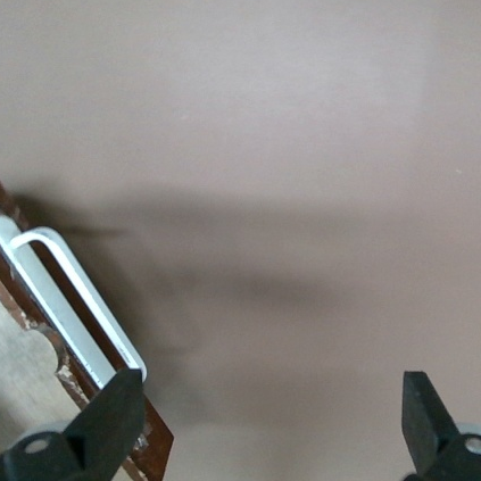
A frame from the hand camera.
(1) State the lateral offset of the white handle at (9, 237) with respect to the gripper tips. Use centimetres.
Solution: Best guess: 21.2 centimetres left.
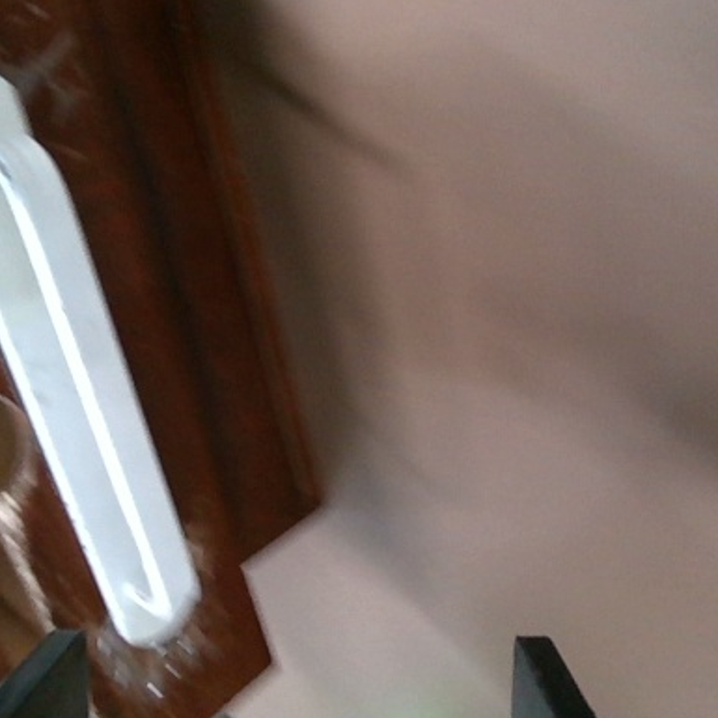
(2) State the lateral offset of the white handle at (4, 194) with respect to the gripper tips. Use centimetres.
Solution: Best guess: 11.0 centimetres left.
